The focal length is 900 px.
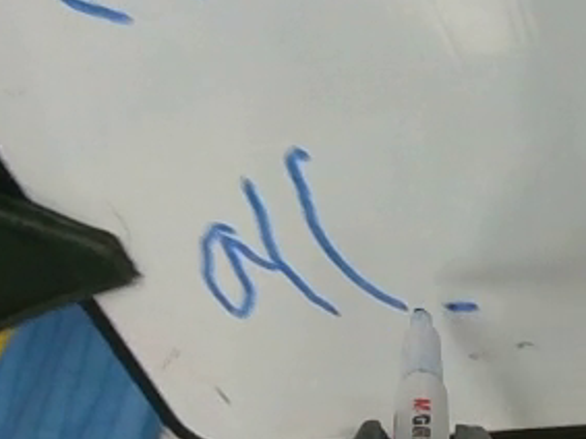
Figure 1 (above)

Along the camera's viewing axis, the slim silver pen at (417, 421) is 0.144 m out.
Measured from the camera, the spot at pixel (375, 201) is 0.199 m away.
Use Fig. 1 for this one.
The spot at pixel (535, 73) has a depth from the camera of 0.169 m.
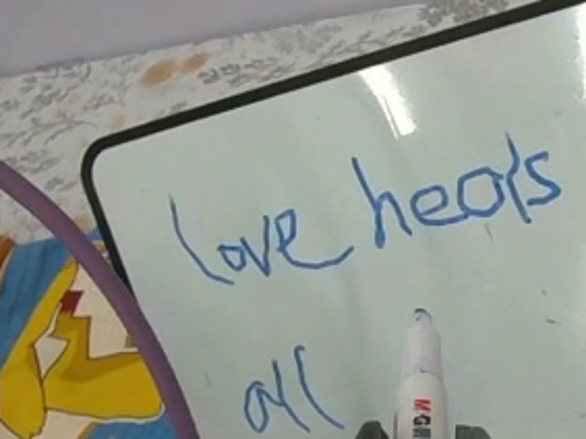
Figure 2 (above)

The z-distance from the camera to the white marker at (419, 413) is 0.148 m.
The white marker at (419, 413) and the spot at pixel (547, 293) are 0.244 m apart.
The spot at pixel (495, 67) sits 0.365 m from the camera.
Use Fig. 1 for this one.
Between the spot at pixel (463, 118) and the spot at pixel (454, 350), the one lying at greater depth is the spot at pixel (454, 350).
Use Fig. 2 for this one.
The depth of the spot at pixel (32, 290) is 0.699 m.
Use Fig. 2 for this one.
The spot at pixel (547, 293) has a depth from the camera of 0.375 m.
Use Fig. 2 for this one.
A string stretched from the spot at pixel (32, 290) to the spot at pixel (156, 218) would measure 0.287 m.
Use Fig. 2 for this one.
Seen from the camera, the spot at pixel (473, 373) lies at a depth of 0.397 m.
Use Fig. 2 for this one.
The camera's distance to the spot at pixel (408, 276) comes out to 0.399 m.
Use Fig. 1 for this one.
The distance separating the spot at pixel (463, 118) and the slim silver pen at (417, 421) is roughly 0.065 m.
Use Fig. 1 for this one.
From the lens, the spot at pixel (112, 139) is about 0.219 m away.
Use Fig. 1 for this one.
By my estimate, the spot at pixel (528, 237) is 0.188 m from the camera.
